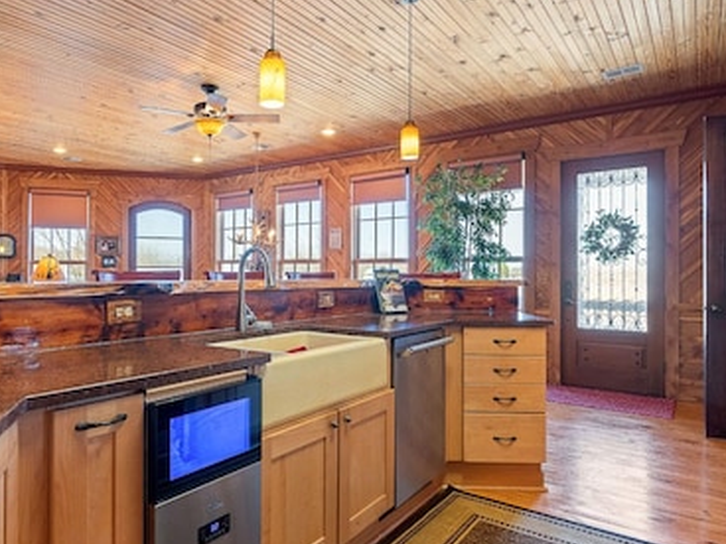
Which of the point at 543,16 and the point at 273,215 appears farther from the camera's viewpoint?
the point at 273,215

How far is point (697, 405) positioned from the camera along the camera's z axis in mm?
5190

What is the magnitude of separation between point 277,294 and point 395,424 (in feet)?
2.76

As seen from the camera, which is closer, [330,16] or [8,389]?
[8,389]

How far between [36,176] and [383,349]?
7.46 m

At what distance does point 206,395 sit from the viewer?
150cm

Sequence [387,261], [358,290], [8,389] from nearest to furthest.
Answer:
[8,389] → [358,290] → [387,261]

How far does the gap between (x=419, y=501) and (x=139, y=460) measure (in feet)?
5.66

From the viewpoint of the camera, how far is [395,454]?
96.3 inches

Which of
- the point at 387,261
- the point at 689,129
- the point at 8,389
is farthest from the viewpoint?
the point at 387,261

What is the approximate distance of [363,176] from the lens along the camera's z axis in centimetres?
724

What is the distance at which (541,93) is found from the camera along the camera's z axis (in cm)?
518

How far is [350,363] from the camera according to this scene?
2.14 meters

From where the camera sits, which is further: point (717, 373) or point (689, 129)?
point (689, 129)

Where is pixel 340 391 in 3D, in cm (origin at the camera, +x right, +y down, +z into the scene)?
(-10, 45, 209)

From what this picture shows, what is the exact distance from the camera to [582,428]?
14.0 ft

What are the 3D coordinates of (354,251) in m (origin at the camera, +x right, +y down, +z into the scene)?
(-0.16, -0.28, 7.36)

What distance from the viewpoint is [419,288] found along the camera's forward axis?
12.1 feet

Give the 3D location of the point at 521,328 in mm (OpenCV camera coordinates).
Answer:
(805, 292, 2993)

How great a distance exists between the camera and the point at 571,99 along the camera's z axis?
5.37m

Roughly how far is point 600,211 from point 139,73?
177 inches

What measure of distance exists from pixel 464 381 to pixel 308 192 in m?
5.28

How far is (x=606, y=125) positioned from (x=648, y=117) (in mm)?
344
